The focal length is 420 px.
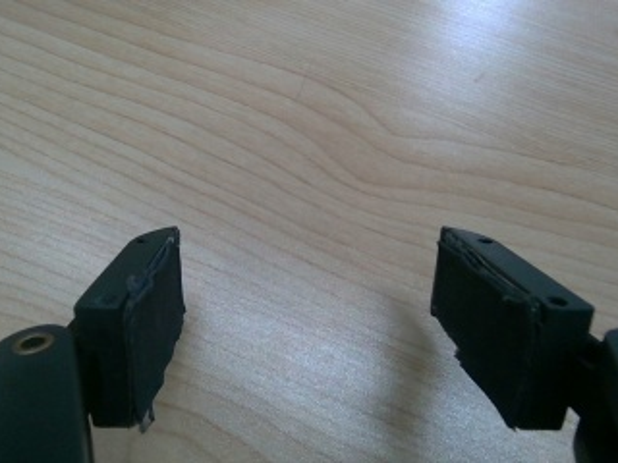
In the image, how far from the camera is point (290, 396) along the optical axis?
0.102 metres

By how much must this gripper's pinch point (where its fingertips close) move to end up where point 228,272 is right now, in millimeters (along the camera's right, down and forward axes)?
(-21, 5, 3)

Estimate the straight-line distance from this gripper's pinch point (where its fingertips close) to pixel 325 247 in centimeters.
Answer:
1.2

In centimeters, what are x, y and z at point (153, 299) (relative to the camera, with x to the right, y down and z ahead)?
(-2.8, 1.2, 7.2)

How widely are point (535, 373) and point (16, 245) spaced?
127 mm

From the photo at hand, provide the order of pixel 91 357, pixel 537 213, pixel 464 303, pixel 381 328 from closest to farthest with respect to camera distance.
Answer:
1. pixel 91 357
2. pixel 464 303
3. pixel 381 328
4. pixel 537 213

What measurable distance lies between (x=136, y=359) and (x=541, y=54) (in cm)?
19.4

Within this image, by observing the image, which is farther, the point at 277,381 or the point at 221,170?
the point at 221,170

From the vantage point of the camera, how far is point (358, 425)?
10.1 cm

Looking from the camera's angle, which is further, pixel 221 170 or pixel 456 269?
pixel 221 170

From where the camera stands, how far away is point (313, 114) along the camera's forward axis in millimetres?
150

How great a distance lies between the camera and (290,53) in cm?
16.6

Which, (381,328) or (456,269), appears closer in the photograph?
(456,269)

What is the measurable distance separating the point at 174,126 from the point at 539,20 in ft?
0.547

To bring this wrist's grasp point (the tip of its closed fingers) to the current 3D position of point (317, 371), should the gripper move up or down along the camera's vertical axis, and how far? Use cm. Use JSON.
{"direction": "down", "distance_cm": 2.9}

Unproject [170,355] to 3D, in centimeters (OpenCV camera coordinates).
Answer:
(-3.1, 2.8, 9.3)

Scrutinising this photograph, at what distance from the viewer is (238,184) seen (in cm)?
13.1

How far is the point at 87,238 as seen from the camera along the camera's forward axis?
11.5 centimetres

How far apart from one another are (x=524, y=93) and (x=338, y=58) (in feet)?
0.237

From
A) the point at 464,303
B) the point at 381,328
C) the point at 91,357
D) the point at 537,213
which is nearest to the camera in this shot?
the point at 91,357

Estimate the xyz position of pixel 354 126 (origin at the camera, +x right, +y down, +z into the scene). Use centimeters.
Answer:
(1.6, -3.7, 14.9)

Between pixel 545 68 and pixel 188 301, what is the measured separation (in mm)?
167

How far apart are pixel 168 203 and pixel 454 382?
9.3cm

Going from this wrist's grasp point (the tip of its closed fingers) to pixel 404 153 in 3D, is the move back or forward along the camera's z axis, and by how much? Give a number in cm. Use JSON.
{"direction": "forward", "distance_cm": 3.3}

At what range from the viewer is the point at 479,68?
173mm

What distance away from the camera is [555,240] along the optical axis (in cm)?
13.5

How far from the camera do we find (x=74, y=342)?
61mm
